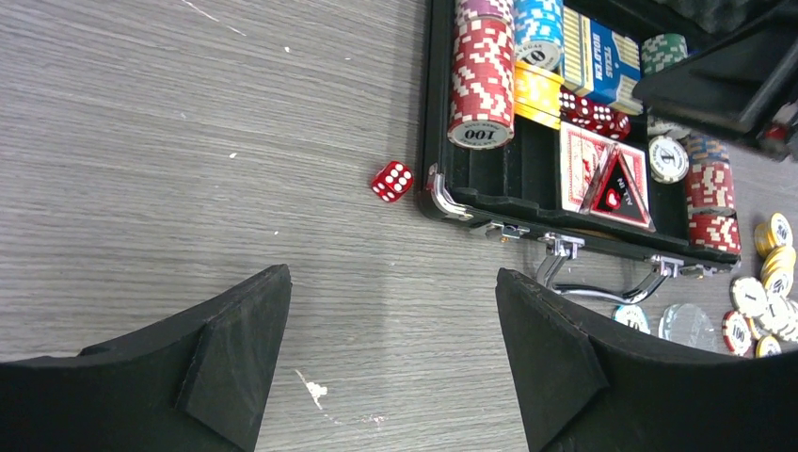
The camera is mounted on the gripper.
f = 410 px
Tell me whether the jaws would still fall short of the red die at (392, 181) once pushed 210 mm along their axis. (Y/N)
N
